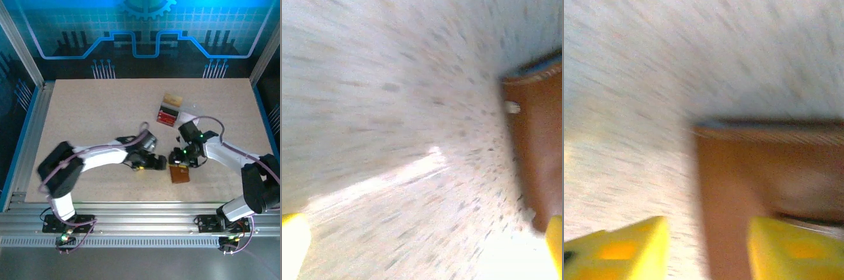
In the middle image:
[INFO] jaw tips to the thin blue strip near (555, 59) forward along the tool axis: 7.8 cm
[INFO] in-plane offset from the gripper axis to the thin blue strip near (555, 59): right: 7.3 cm, up: 4.8 cm
